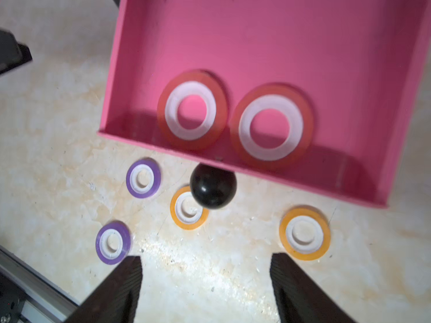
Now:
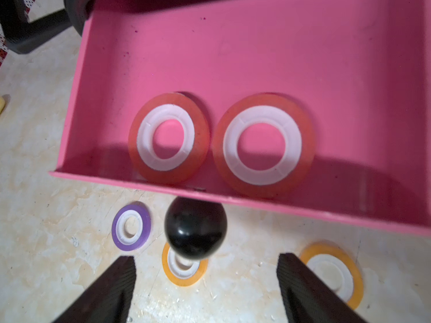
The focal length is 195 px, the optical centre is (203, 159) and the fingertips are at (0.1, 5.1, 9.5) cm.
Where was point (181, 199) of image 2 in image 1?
[202, 165]
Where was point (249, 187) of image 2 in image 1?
[256, 161]
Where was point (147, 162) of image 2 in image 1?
[173, 131]
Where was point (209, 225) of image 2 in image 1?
[224, 188]
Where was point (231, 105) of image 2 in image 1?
[249, 90]
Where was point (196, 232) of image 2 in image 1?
[214, 193]
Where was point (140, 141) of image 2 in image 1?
[167, 111]
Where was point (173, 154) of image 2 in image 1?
[195, 127]
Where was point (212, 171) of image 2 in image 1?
[227, 144]
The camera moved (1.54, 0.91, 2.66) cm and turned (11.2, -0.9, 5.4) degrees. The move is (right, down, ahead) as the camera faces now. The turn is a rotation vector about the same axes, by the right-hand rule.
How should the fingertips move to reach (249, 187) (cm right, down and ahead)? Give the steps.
In image 1: (256, 161)
Lens distortion: small
With the camera's turn undone = (256, 161) rotated by (-11.2, 0.9, -5.4) degrees = (262, 194)
Parallax in x = 262 - 249 = 13 px
Pixels from centre = 262 - 203 = 59 px
Depth = (focal length * move right - pixels from centre * move ahead) / parallax = (195 * 1.54 - 59 * 2.66) / 13 = (300.3 - 156.94) / 13 = 143.36 / 13 = 11.0 cm
Right of the camera = (x - centre x) * depth / focal length = (249 - 203) * 11.0 / 195 = 2.6 cm
Down from the camera = (y - centre y) * depth / focal length = (187 - 159) * 11.0 / 195 = 1.6 cm
From the fingertips = (right, down, depth) - fingertips = (2.6, 1.6, 11.0) - (0.1, 5.1, 9.5) = (2.5, -3.5, 1.5) cm
Between the fingers? no
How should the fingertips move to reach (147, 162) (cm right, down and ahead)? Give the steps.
In image 1: (173, 131)
Lens distortion: small
With the camera's turn undone = (173, 131) rotated by (-11.2, 0.9, -5.4) degrees = (176, 172)
Parallax in x = 176 - 147 = 29 px
Pixels from centre = 176 - 203 = -27 px
Depth = (focal length * move right - pixels from centre * move ahead) / parallax = (195 * 1.54 - (-27) * 2.66) / 29 = (300.3 - (-71.82)) / 29 = 372.12 / 29 = 12.8 cm
Right of the camera = (x - centre x) * depth / focal length = (147 - 203) * 12.8 / 195 = -3.7 cm
Down from the camera = (y - centre y) * depth / focal length = (162 - 159) * 12.8 / 195 = 0.2 cm
From the fingertips = (right, down, depth) - fingertips = (-3.7, 0.2, 12.8) - (0.1, 5.1, 9.5) = (-3.8, -4.9, 3.3) cm
Between the fingers? no
